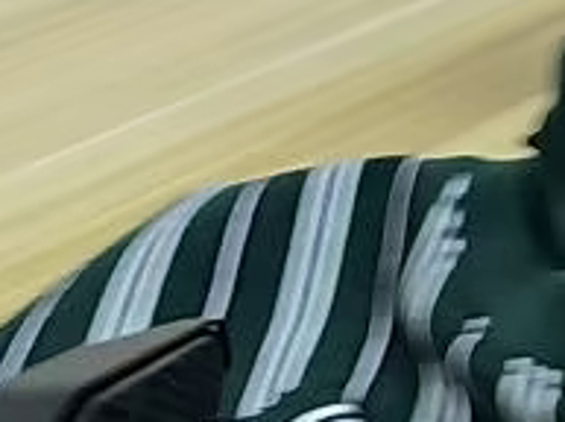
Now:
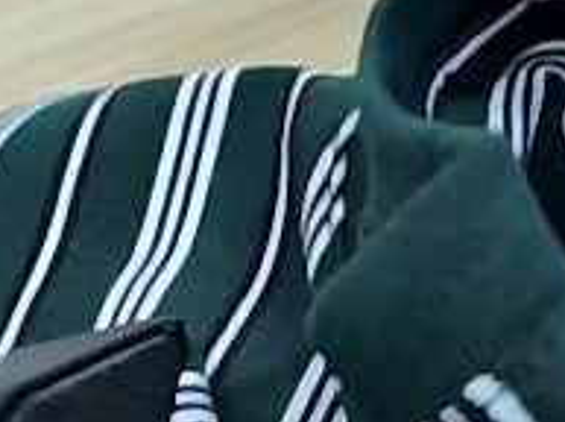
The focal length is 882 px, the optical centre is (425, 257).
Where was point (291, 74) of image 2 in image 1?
[401, 161]
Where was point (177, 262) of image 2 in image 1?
[323, 316]
